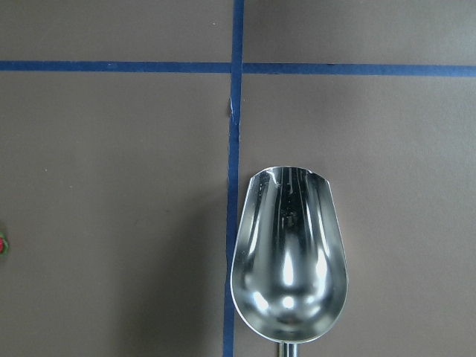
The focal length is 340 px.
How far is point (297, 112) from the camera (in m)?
0.33
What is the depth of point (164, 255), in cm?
33.5
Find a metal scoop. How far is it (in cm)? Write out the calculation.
Position in the image: (289, 256)
Opposite edges: (232, 261), (346, 261)
Apparent size = 346 - 232 = 114 px
Real size ~ 10.1 cm
Depth = focal length * real size / apparent size = 340 * 10.1 / 114 = 30.1 cm
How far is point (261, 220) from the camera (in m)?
0.31
